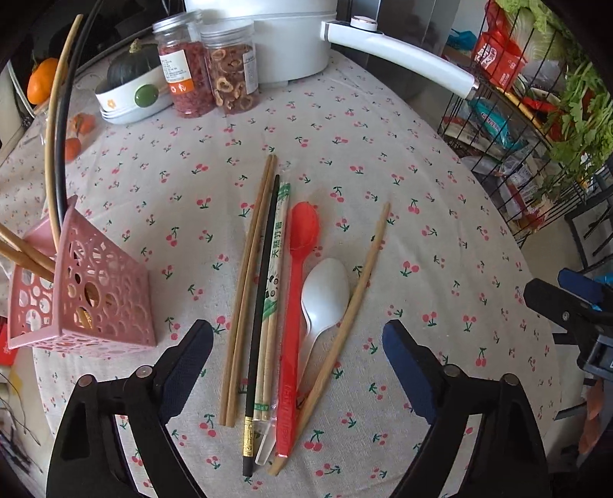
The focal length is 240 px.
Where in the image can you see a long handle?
(399,54)

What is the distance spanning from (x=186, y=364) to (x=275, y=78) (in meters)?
0.341

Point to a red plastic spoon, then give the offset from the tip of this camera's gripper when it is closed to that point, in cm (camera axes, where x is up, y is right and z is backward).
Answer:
(297, 303), offset (0.4, -0.1, -2.8)

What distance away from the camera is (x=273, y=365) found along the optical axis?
0.144m

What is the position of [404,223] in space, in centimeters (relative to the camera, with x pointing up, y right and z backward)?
(3.2, 9.5, -19.8)

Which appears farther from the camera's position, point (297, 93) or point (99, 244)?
point (297, 93)

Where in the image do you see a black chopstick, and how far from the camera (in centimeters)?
(256, 318), 15.9 centimeters

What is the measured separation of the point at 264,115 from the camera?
0.816 ft

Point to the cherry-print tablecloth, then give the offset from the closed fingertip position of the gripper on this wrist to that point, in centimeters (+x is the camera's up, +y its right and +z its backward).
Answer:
[345,126], offset (19.2, 5.5, -11.5)

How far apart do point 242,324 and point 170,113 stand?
1.010 feet

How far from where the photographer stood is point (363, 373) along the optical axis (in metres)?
0.148

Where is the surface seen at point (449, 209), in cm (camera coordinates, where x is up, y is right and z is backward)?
(5.1, 15.6, -20.5)

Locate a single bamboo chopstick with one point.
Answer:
[345,318]

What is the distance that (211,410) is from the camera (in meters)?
0.133

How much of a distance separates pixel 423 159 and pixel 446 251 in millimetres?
120

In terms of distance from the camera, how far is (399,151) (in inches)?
9.27

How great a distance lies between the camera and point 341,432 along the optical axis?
0.428ft

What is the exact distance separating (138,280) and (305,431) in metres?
0.167

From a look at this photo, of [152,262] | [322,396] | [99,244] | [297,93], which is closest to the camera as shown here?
[99,244]

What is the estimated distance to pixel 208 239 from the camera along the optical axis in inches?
7.28

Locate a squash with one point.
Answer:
(131, 67)

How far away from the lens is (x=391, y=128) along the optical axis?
25.2 centimetres

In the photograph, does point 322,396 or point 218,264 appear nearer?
point 322,396
